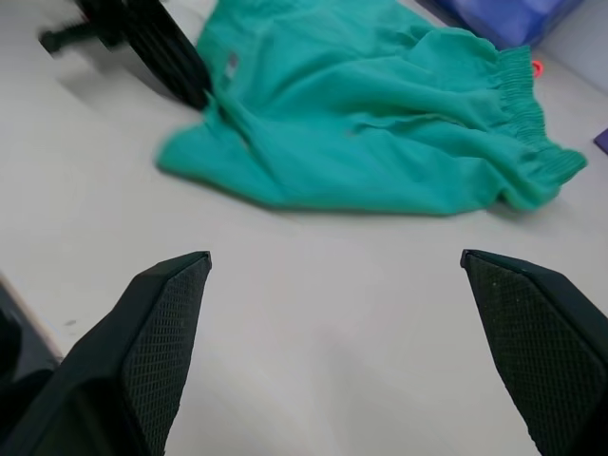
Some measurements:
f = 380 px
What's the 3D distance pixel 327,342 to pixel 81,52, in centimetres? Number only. 24.3
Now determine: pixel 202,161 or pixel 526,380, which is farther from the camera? pixel 202,161
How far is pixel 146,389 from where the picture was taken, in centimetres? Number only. 6.3
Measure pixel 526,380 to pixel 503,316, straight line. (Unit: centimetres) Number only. 1.4
